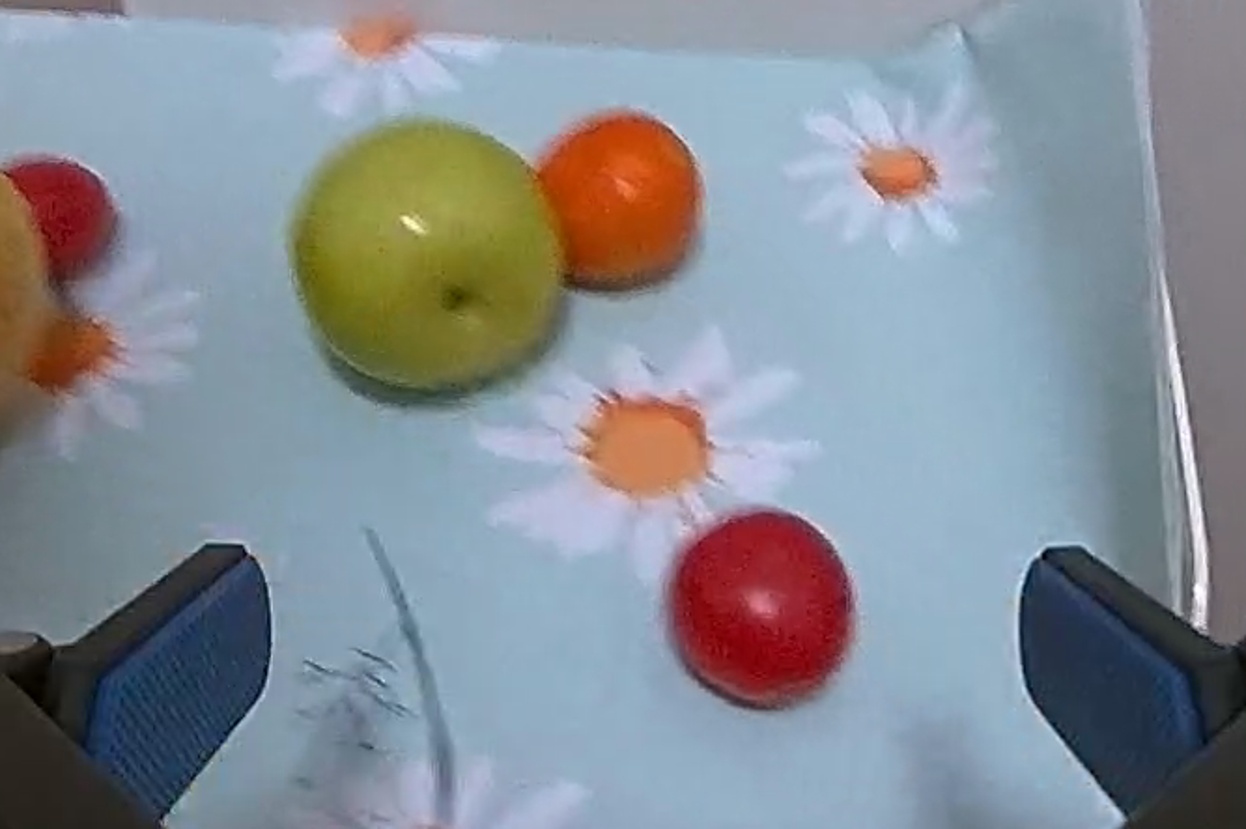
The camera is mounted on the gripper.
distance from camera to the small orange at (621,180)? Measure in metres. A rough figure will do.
0.30 meters
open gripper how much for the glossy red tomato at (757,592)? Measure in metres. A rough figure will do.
0.03 meters
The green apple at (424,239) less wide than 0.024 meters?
No
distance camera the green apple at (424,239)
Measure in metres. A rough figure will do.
0.27 meters
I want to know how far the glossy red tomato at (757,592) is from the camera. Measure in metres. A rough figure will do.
0.23 meters
